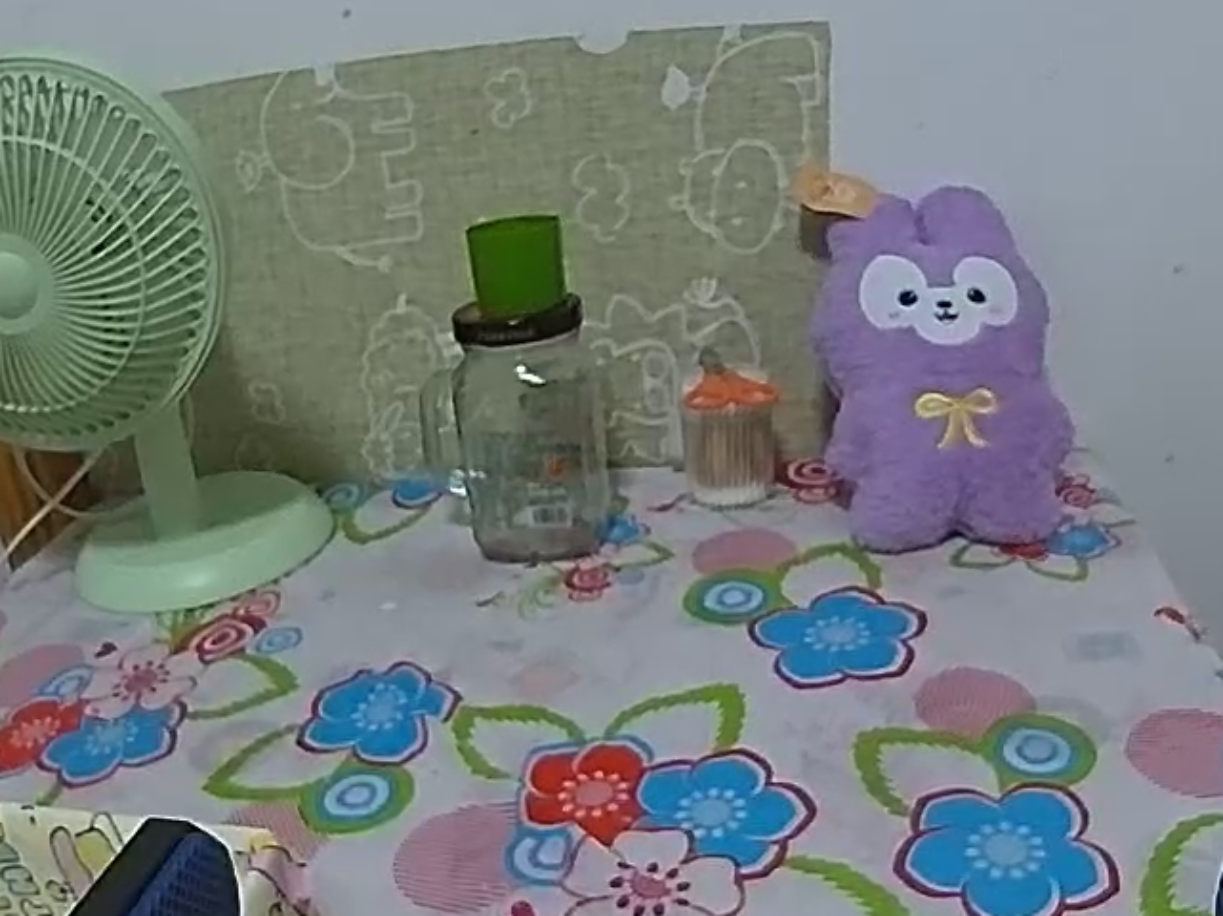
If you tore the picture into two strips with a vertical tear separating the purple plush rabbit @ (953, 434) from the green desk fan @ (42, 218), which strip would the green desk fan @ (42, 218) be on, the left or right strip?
Left
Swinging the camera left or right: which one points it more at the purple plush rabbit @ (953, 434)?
Right
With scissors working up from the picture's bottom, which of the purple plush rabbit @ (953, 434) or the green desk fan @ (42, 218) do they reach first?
The purple plush rabbit
